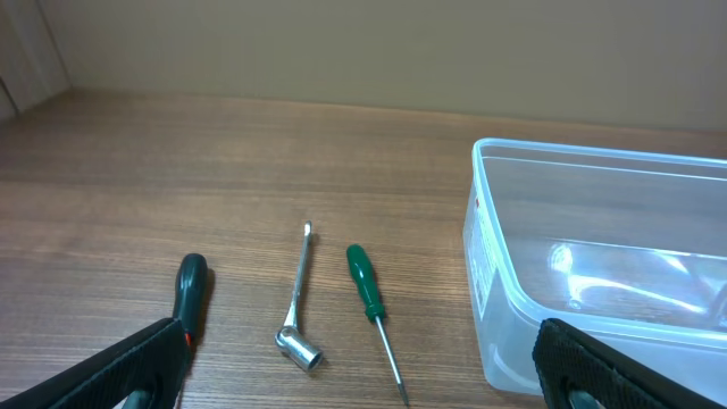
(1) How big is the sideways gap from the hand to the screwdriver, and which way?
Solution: 0.4 centimeters to the left
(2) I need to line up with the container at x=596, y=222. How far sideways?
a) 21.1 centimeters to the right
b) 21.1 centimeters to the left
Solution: a
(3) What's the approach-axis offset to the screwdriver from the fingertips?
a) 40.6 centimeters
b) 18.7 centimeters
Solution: b
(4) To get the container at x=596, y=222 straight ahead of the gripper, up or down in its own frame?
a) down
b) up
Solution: a
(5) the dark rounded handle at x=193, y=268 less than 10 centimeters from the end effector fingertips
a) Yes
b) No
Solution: b
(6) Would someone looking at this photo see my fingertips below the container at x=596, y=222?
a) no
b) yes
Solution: b
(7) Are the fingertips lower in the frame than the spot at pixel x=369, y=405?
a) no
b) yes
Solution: a
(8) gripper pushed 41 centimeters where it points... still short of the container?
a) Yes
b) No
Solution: b
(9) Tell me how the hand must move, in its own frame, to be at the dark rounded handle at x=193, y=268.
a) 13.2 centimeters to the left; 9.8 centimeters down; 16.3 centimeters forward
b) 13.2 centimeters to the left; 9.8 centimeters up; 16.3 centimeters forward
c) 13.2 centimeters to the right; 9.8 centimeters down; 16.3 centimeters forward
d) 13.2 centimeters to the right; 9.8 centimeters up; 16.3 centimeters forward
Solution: a
